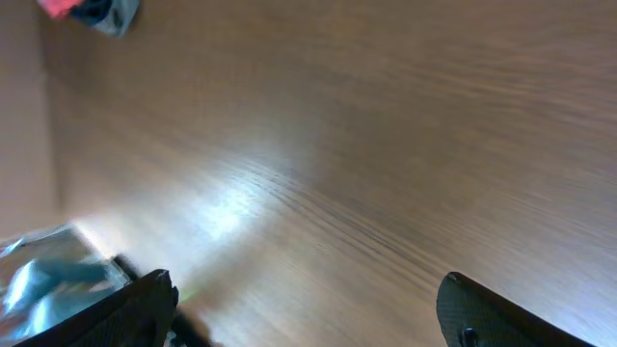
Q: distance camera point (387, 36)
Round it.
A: 11 inches
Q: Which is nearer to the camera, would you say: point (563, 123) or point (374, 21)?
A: Point (563, 123)
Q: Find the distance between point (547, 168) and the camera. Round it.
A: 9 inches
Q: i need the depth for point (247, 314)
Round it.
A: 18 inches
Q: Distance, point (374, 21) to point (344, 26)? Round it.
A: 1 inch
